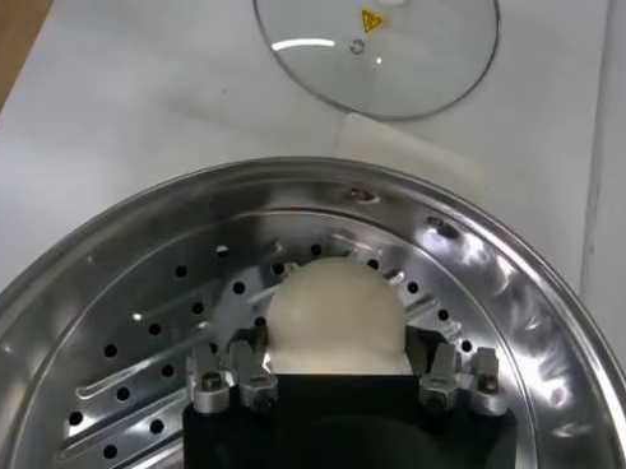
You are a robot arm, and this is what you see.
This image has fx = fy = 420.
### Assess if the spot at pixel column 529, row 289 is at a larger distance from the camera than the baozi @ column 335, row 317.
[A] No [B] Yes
A

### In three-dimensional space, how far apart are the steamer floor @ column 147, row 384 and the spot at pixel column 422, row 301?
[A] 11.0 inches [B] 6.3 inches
B

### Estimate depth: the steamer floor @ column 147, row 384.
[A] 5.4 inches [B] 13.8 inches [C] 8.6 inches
C

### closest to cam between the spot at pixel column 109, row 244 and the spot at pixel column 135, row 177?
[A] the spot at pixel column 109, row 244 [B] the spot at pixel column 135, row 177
A

